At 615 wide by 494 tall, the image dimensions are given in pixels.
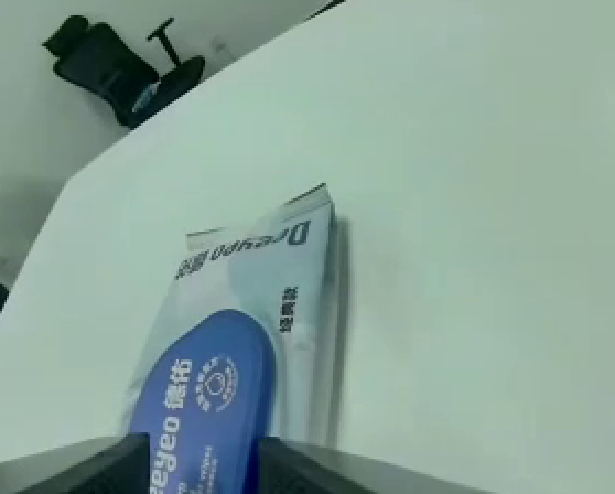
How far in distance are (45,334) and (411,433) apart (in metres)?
0.336

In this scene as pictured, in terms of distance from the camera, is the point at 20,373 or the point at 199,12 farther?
the point at 199,12

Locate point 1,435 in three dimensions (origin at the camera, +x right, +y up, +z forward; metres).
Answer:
(-0.278, -0.183, 0.196)

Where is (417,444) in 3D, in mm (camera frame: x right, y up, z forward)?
(45, -72, 118)

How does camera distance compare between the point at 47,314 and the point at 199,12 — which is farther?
the point at 199,12

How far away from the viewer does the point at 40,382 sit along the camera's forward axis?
22.0cm

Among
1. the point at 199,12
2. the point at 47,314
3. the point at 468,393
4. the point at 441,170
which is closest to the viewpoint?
the point at 468,393

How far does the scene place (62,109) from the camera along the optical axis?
1719 millimetres

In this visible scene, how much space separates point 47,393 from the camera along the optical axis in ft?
0.683

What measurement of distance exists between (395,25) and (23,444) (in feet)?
1.700

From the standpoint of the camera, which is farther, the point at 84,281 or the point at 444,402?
the point at 84,281

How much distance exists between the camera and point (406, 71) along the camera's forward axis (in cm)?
25.8

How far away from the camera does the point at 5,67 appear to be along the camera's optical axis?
1374 millimetres

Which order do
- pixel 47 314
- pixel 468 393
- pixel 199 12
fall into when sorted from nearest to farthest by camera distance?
pixel 468 393 → pixel 47 314 → pixel 199 12

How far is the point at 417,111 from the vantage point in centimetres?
22.8

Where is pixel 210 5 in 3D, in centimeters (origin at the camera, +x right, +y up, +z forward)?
(-54.1, 163.7, 191.9)

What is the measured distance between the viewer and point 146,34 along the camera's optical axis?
70.75 inches

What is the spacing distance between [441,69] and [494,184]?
4.70 inches

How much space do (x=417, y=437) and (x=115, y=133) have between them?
8.175 feet

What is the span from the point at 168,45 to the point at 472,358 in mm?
2251

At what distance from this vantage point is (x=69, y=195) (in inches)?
18.34

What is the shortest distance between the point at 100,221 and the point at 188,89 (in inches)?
64.42

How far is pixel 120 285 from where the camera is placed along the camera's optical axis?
253 millimetres
